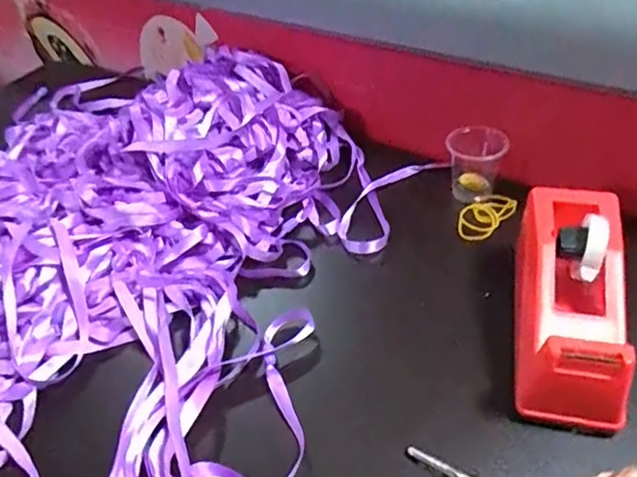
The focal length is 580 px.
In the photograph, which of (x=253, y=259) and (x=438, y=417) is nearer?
(x=253, y=259)

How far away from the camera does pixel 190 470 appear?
332 mm

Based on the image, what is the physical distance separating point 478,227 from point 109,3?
1.998 feet

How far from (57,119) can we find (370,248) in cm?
35.5

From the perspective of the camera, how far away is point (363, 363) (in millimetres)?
545

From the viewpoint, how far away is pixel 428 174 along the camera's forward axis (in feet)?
1.797

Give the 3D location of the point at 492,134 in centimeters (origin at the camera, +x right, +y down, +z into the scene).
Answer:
(15.3, -9.2, 50.9)

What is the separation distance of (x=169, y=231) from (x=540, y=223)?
0.285 metres

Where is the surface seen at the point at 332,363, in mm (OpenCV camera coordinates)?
(13, 117, 540)

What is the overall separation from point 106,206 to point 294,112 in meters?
0.201

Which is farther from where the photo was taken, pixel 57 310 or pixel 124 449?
pixel 57 310

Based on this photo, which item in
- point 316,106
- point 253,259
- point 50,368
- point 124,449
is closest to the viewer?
point 124,449

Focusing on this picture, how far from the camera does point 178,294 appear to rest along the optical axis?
440 millimetres

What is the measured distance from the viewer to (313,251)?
47.8 centimetres

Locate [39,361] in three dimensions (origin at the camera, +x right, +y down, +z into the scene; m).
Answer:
(-0.196, 0.087, 0.406)

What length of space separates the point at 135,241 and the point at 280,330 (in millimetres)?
142

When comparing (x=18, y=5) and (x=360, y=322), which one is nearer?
(x=360, y=322)

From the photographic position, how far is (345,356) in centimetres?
53.9

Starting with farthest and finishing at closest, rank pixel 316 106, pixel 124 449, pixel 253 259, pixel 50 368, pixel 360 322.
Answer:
pixel 316 106 → pixel 360 322 → pixel 253 259 → pixel 50 368 → pixel 124 449

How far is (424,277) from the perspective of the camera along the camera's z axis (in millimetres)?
515

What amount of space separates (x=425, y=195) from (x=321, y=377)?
195 millimetres

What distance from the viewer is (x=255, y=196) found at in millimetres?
510

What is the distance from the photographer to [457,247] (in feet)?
1.672
